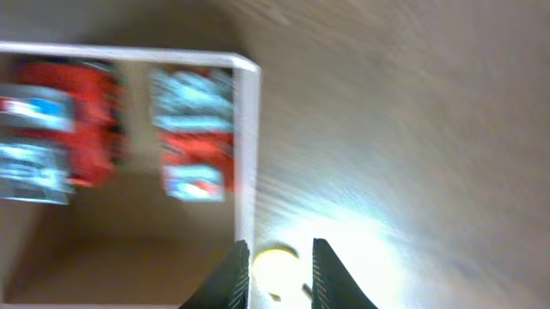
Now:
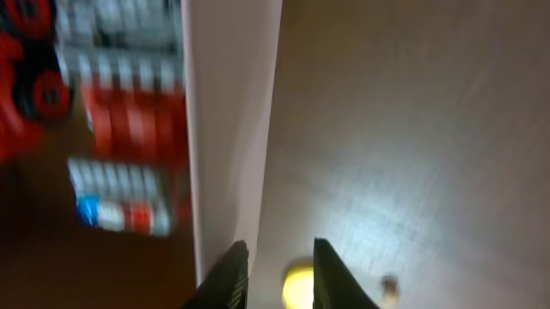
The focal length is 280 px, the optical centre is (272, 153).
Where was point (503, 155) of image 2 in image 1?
[370, 160]
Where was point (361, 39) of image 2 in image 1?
[288, 104]
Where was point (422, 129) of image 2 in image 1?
[326, 149]
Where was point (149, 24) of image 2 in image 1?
[193, 103]
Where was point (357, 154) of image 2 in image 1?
[294, 167]
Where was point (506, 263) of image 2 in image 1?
[390, 228]
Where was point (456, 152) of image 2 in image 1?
[347, 160]
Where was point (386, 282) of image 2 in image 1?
hidden
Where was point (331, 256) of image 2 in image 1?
on the gripper
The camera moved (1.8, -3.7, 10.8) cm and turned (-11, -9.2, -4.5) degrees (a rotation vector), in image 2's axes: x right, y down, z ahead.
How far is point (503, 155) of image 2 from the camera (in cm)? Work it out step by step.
Match in image 1: (370, 160)
Lens distortion: small
Without the rotation = (370, 160) rotated by (11, 9.2, 4.5) degrees = (427, 115)
Parallax in x = 427 - 503 = -76 px
Pixels from centre = 427 - 272 = 155 px
Depth = (focal length · move right - pixels from centre · move ahead) / parallax = (280 · 1.8 - 155 · 10.8) / (-76) = (504 - 1674) / (-76) = -1170 / (-76) = 15.4 cm
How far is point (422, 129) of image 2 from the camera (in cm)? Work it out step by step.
Match in image 1: (326, 149)
Lens distortion: small
Without the rotation = (326, 149) rotated by (11, 9.2, 4.5) degrees = (379, 99)
Parallax in x = 379 - 422 = -43 px
Pixels from centre = 379 - 272 = 107 px
Depth = (focal length · move right - pixels from centre · move ahead) / parallax = (280 · 1.8 - 107 · 10.8) / (-43) = (504 - 1155.6) / (-43) = -651.6 / (-43) = 15.2 cm
